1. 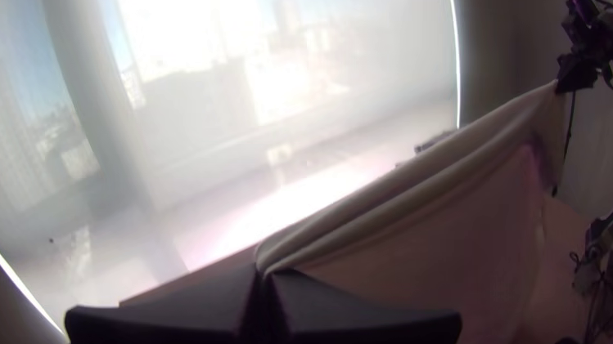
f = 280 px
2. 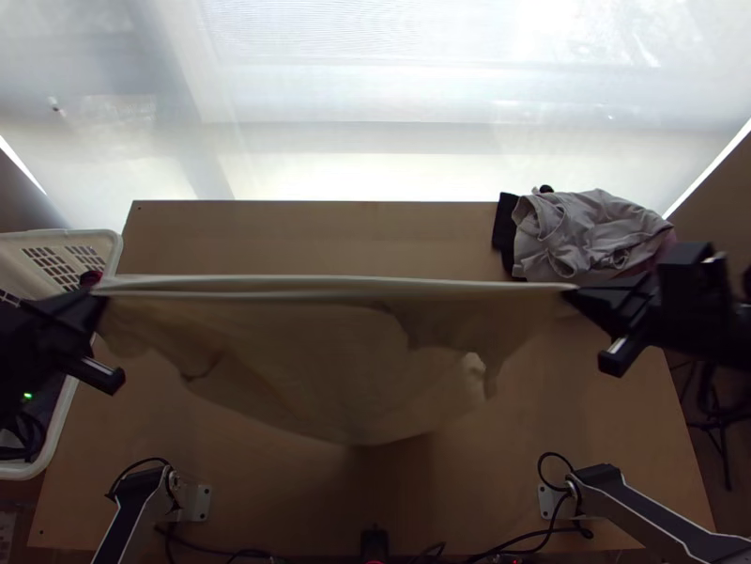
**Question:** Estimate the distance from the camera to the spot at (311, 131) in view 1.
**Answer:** 0.830 m

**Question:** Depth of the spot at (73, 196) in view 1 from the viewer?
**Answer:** 0.540 m

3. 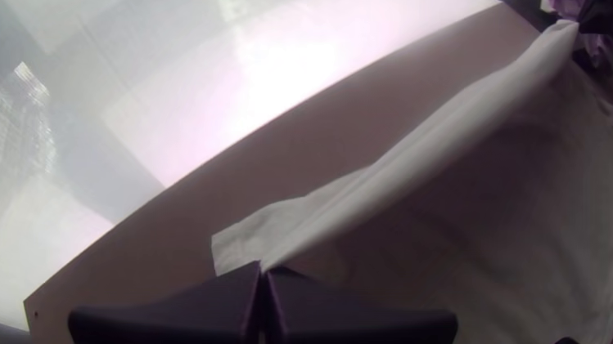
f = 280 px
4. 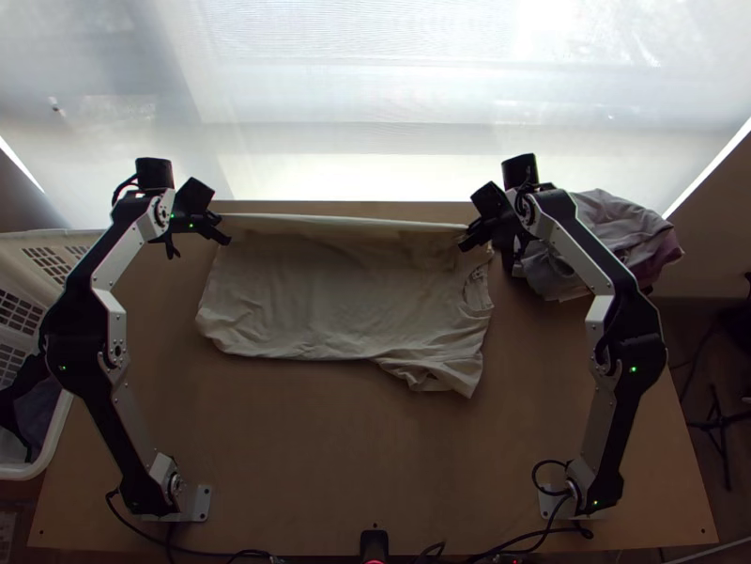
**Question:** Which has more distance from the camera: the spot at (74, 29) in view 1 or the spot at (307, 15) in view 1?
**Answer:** the spot at (307, 15) in view 1

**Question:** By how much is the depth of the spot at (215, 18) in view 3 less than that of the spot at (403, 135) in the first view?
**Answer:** 0.763 m

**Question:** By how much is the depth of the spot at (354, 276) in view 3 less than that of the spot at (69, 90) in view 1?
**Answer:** 0.274 m

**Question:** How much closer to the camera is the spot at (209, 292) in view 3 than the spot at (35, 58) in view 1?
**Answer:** 0.320 m

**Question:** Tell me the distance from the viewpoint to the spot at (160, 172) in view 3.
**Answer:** 0.360 m

